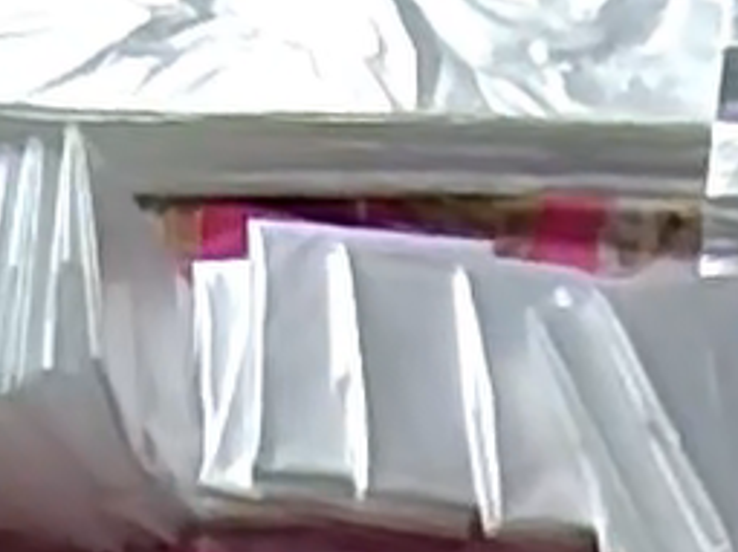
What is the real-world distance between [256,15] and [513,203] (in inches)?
3.93

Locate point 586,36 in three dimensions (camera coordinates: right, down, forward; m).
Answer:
(0.062, -0.069, 0.593)

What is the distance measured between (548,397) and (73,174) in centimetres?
12.4

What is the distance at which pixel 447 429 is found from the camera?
482mm

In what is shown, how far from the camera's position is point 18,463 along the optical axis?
0.463 meters

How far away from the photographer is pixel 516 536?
475 mm

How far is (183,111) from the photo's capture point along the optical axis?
56.4cm

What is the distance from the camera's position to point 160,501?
0.476 metres

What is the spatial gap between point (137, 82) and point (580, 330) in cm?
15.2

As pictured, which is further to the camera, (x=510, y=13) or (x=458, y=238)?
(x=510, y=13)

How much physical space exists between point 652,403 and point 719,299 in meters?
0.040

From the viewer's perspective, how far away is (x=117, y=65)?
0.578m

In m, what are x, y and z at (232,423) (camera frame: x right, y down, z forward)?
(-0.032, 0.035, 0.496)

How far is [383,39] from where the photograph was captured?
59.1 cm

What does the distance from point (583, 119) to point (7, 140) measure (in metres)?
0.160

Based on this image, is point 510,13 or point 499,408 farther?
point 510,13

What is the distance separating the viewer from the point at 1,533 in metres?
0.485

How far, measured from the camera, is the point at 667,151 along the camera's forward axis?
55.9cm

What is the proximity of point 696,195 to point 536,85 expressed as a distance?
0.188 ft

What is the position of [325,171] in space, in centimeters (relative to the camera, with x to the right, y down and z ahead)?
(-1.2, -2.8, 56.3)
